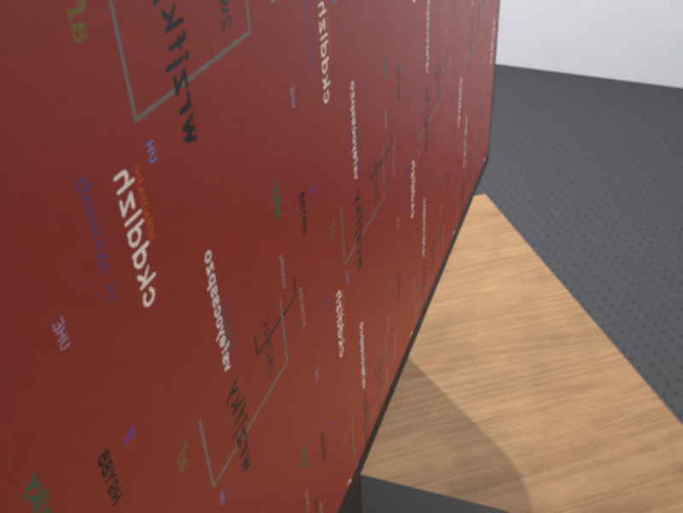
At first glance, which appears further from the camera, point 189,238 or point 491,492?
point 491,492

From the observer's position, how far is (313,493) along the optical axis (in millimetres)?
273

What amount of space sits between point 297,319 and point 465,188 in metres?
0.28

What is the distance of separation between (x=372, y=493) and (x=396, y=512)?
21 mm

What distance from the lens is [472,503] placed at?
487 mm

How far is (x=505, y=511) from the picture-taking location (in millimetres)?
481

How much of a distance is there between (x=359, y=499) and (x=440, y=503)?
0.12 metres

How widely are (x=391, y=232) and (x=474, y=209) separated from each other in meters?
0.49

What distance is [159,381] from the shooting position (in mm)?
156

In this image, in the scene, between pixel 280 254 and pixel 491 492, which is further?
pixel 491 492

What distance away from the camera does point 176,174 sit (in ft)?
0.49

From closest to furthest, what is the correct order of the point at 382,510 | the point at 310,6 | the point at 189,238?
the point at 189,238 → the point at 310,6 → the point at 382,510

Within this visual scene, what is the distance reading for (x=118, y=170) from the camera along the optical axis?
13.2cm

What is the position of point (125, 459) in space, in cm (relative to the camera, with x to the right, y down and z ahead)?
(-4.1, 3.9, 14.9)

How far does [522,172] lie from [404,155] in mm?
2465

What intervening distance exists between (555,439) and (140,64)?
47.6 centimetres

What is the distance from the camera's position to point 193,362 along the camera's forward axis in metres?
0.17

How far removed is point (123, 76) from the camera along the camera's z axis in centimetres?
12.9

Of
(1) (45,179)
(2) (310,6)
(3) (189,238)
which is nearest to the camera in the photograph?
(1) (45,179)

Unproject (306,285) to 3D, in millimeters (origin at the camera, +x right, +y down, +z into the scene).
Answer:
(-10, 9, 232)

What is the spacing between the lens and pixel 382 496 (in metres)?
0.49

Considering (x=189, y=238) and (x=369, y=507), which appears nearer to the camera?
(x=189, y=238)

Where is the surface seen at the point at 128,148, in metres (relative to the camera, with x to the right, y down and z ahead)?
(-0.037, -0.019, 0.134)
